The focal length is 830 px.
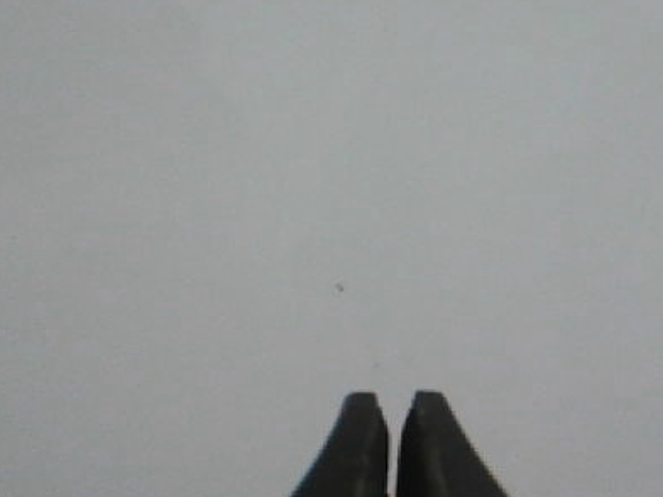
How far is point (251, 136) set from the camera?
272 millimetres

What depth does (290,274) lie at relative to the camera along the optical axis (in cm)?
26.5

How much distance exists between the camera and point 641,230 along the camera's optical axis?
0.271 meters

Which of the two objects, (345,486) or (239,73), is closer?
(345,486)

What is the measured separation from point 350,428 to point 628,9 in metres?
0.236

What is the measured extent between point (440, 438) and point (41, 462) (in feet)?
0.637

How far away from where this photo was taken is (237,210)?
26.8 cm

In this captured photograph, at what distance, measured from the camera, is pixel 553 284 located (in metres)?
0.267

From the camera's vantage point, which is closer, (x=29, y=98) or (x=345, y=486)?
(x=345, y=486)

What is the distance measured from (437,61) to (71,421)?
0.530ft

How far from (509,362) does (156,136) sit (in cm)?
13.5

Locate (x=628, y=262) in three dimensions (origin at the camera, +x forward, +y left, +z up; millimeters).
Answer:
(269, -98, -5)

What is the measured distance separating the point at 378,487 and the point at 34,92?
8.97 inches

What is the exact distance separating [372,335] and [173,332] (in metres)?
0.061

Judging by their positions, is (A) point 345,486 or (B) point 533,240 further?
(B) point 533,240

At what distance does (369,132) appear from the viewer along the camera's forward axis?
0.272m

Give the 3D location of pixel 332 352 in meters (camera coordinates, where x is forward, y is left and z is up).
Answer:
(0.264, 0.000, -0.033)

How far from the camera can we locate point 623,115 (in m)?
0.277

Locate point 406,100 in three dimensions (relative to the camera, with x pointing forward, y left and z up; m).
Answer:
(0.274, -0.025, 0.049)

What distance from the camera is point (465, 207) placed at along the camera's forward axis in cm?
26.8

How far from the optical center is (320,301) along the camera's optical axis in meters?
0.264
